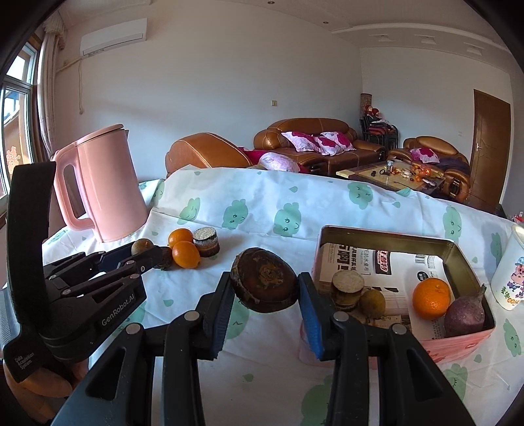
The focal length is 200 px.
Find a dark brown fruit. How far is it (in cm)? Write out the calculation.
Pixel: (264, 281)
Opposite edges: (233, 288), (293, 271)
Size in pixels = √((293 - 233)² + (288 - 271)²) = 62 px
Physical size ≈ 3.5 cm
Distance = focal length · physical size / size in pixels = 200 · 3.5 / 62 = 11.3 cm
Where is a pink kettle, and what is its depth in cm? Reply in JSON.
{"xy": [113, 202], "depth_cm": 30.0}
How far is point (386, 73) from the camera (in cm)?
270.3
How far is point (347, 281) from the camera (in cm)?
17.6
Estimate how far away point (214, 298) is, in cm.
9.0
